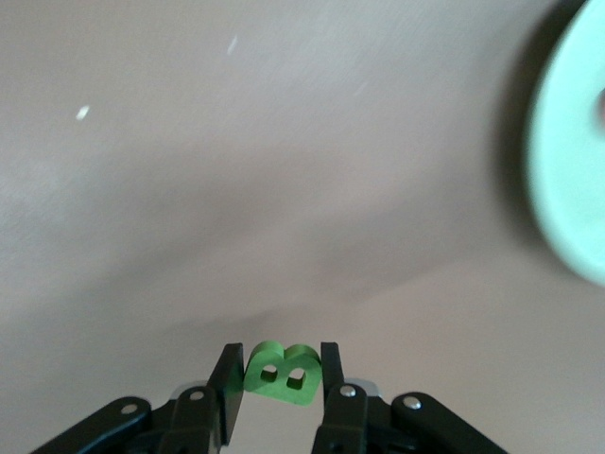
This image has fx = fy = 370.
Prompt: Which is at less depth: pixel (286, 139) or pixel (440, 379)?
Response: Pixel (286, 139)

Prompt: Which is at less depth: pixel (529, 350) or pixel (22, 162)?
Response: Pixel (22, 162)

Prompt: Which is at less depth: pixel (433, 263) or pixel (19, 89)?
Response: Pixel (19, 89)

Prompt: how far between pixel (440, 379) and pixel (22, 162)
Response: 282 mm

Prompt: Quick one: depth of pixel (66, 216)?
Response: 192 mm

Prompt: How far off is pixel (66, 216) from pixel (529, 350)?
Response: 306 mm

